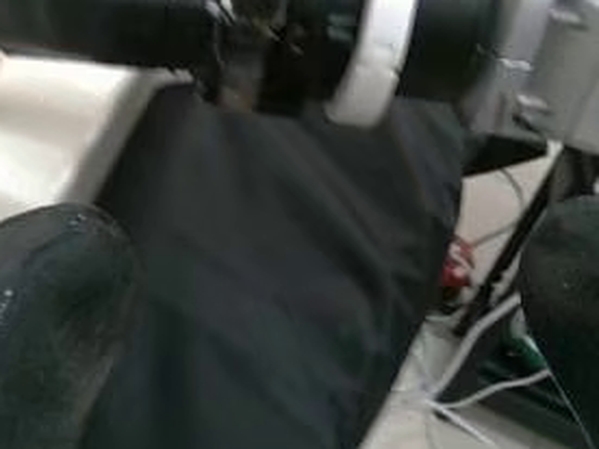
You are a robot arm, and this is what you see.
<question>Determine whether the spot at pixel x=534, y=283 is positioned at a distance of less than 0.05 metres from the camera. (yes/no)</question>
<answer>no</answer>
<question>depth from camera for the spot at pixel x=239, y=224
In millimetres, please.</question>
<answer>Approximately 310 millimetres.</answer>
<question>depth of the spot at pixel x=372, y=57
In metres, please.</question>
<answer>I'd estimate 0.204 metres.</answer>
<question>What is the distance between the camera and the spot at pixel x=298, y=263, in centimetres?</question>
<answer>About 30.7 centimetres from the camera.</answer>
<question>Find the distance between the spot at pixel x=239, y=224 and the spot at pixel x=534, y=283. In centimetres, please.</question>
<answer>Just about 21.4 centimetres.</answer>
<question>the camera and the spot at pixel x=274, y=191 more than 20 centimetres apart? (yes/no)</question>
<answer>yes</answer>
